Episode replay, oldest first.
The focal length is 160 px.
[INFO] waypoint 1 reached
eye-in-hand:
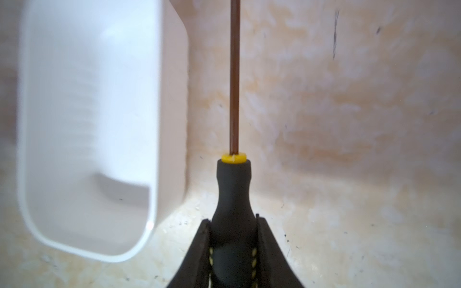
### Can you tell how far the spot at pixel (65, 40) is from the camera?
7.4 inches

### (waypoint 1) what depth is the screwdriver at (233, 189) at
3.1 inches

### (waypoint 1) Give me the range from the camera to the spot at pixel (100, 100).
8.3 inches

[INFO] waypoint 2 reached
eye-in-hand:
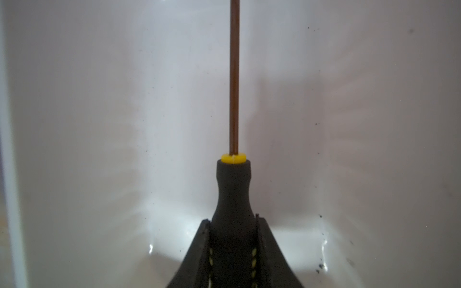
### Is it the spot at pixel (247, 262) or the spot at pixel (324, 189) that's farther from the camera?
the spot at pixel (324, 189)

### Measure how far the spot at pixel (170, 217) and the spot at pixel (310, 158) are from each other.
4.2 inches

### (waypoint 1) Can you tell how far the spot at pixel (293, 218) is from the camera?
6.0 inches

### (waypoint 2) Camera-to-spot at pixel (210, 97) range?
4.5 inches

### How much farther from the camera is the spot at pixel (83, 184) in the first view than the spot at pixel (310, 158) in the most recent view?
3.8 inches

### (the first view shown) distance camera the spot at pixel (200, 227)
3.1 inches

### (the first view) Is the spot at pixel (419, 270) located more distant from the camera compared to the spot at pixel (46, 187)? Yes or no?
no

